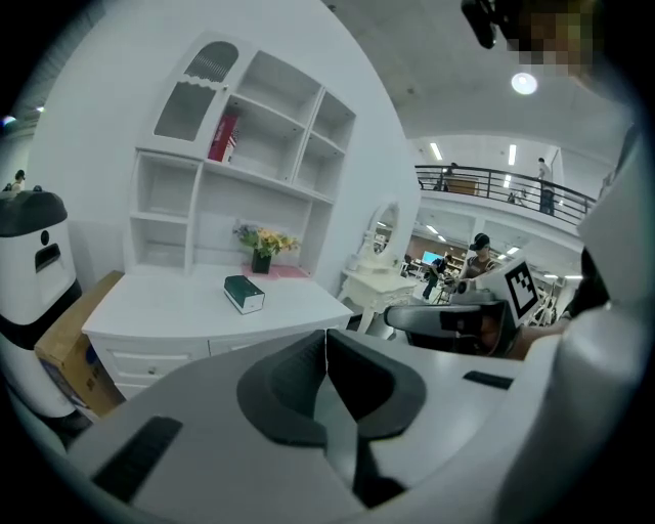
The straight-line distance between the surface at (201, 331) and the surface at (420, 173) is 5.7 metres.
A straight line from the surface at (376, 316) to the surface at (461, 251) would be 4.9 metres long.
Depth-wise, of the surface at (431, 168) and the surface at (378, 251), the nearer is the surface at (378, 251).
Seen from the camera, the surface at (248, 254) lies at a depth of 0.9 metres.
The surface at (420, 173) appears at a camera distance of 4.0 metres.
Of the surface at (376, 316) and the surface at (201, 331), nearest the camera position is the surface at (201, 331).
